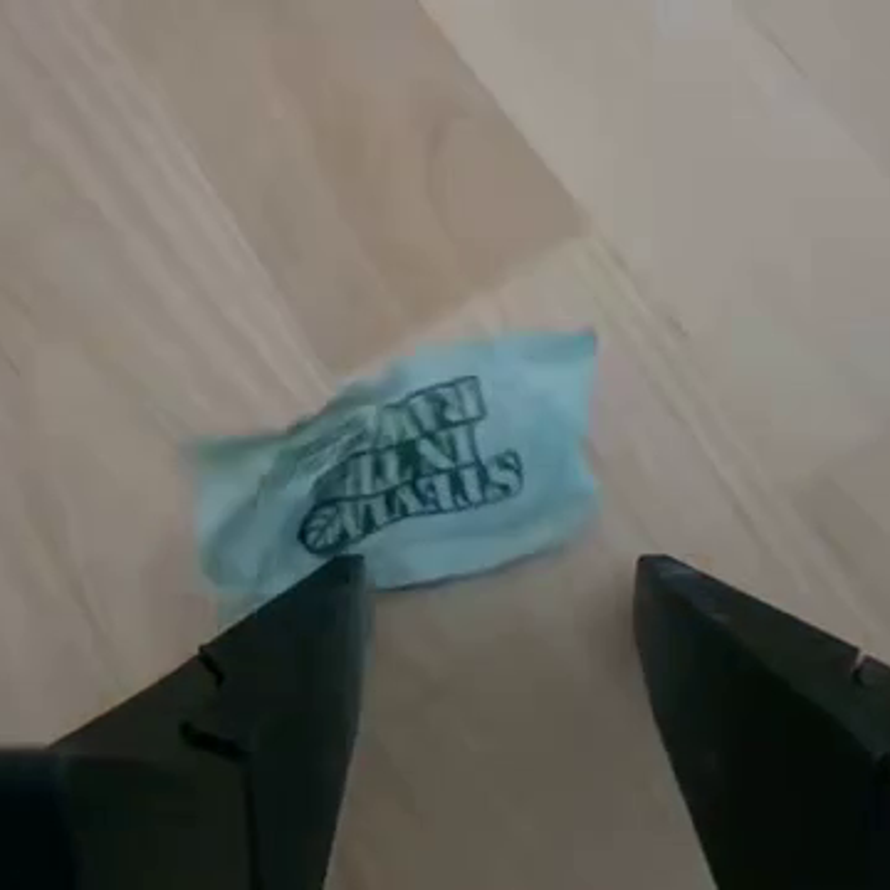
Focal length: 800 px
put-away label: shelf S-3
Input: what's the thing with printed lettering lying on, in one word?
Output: wood
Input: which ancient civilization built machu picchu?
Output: machu picchu was built by the inca.
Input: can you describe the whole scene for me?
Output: a small, crinkled pale blue-green packet with dark green lettering lies on a light wooden surface, with the print appearing upside down. two dark gripper fingers reach in from the bottom corners of the view. the picture is a bit blurry and softly lit.
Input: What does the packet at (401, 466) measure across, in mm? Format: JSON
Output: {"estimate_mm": 33}
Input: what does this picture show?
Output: it shows a small pale blue-green packet on a light wood surface, with two dark gripper fingers in front of it.
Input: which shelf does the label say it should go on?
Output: it should go on shelf S-3.
